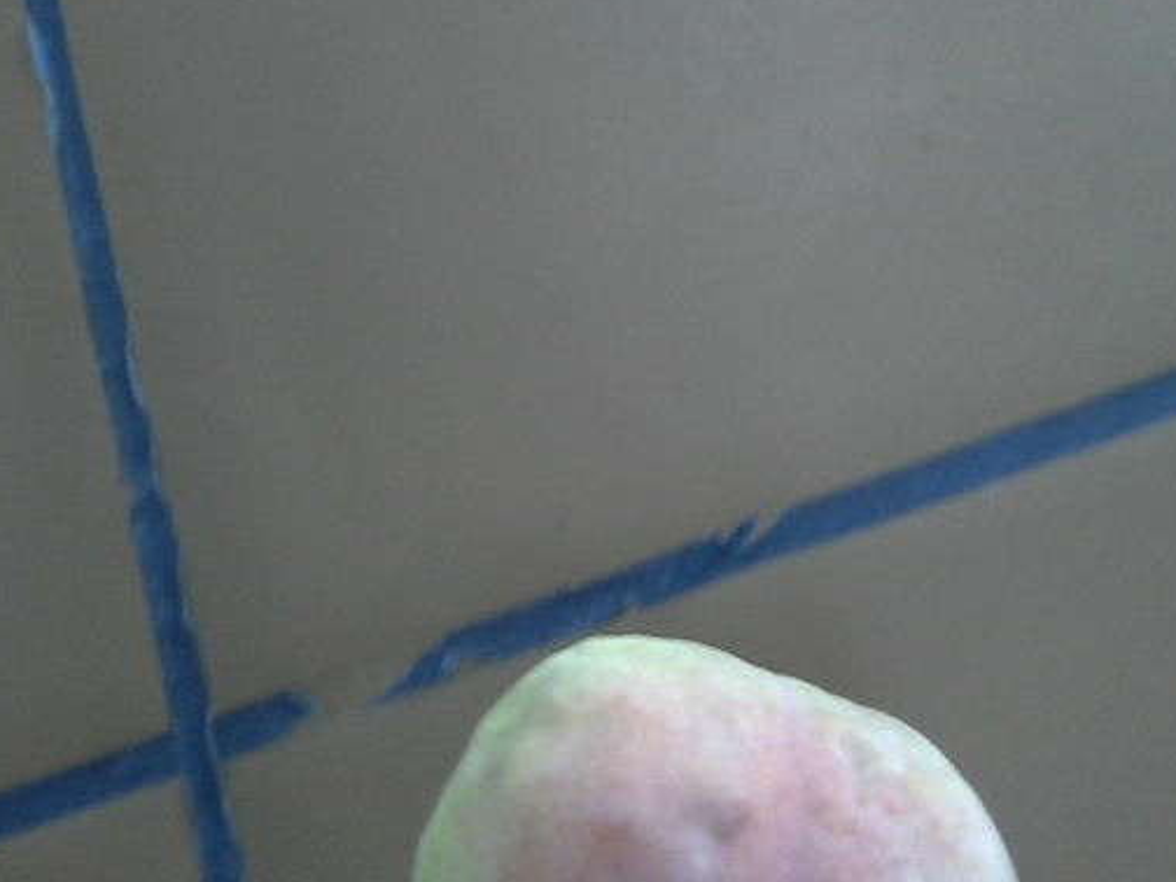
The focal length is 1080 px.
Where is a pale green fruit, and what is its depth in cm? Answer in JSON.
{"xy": [659, 787], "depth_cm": 17.3}
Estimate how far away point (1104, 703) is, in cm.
22.4
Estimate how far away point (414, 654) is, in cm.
24.1
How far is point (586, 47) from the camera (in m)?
0.277
